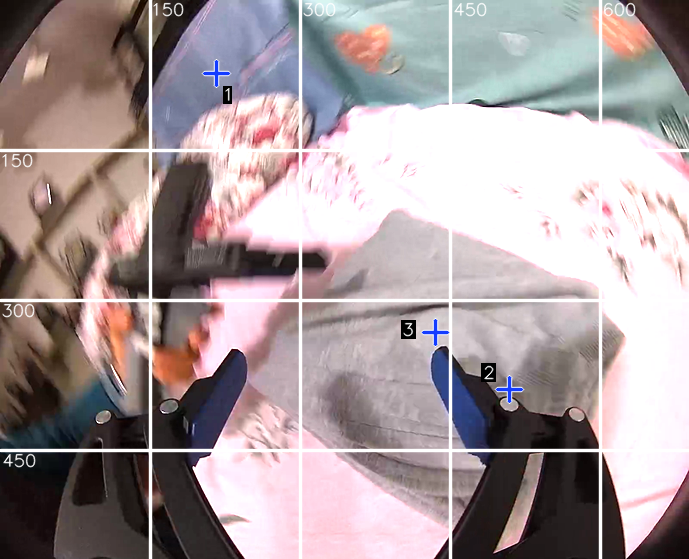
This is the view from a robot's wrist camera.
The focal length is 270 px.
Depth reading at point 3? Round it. 20 cm
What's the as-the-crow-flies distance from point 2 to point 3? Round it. 8 cm
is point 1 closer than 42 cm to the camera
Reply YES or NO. NO
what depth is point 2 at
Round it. 16 cm
